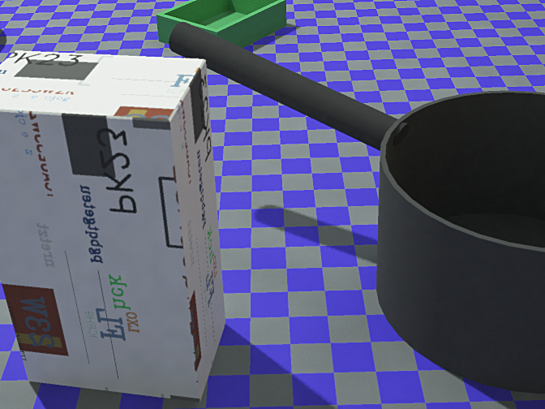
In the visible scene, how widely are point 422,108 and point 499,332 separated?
0.152 metres

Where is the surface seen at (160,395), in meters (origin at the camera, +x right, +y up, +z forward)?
(-0.060, -0.102, 0.424)

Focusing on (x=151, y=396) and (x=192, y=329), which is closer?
(x=192, y=329)

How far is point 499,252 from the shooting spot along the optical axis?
37.8 cm

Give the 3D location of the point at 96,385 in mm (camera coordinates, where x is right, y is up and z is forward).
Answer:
(-96, -98, 428)

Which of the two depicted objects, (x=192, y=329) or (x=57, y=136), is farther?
(x=192, y=329)

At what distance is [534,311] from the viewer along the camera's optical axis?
0.390 metres

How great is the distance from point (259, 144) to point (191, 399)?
0.905 ft

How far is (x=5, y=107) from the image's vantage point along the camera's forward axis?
34.0cm

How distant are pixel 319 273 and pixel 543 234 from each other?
0.155m

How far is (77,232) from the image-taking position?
1.212ft

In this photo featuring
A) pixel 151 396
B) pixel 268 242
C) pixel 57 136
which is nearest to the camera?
pixel 57 136

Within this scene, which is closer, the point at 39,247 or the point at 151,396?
the point at 39,247

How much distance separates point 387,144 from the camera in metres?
0.458

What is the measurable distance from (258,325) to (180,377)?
0.238 ft

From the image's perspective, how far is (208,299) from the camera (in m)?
0.421

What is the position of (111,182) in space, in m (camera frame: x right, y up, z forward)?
(-0.071, 0.010, 0.350)

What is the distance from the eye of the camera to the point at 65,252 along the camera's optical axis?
0.378m

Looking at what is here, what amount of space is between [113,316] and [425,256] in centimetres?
16.2

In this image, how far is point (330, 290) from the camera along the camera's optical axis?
19.52 inches

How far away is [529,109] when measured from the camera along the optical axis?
50.9 centimetres

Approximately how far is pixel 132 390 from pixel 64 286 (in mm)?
74

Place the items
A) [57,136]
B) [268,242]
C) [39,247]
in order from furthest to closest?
[268,242] → [39,247] → [57,136]
